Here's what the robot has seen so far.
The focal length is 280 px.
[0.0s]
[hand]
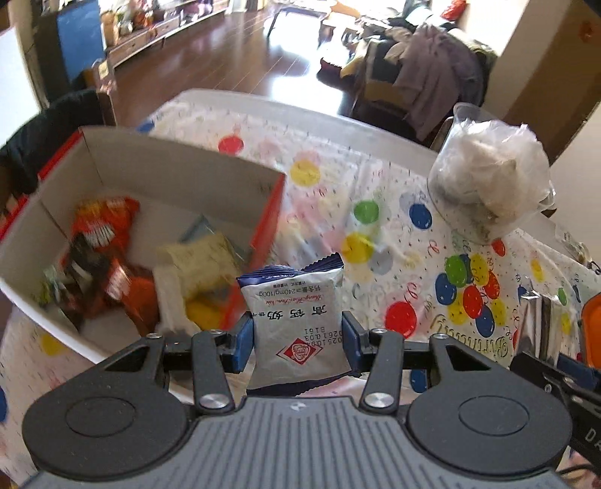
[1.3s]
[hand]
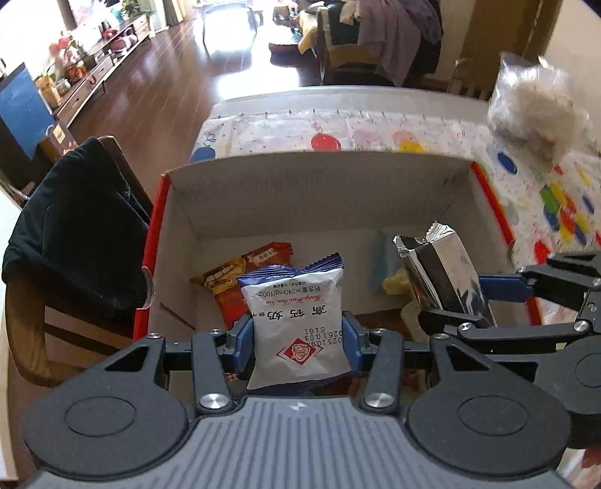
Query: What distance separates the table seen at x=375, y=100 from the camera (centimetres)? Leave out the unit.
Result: 43.1
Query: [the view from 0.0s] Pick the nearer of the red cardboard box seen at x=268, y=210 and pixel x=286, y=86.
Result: red cardboard box seen at x=268, y=210
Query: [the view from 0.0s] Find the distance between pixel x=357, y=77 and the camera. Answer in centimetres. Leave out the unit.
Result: 168.7
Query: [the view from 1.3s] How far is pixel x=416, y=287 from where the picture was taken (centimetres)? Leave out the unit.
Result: 17.9
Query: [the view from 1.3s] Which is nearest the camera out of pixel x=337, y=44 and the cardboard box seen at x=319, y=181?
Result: cardboard box seen at x=319, y=181
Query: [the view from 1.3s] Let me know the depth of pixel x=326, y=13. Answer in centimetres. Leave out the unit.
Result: 125.3
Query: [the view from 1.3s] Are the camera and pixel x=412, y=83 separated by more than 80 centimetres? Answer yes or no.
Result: Yes
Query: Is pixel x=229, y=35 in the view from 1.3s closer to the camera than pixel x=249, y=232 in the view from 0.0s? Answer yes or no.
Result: No
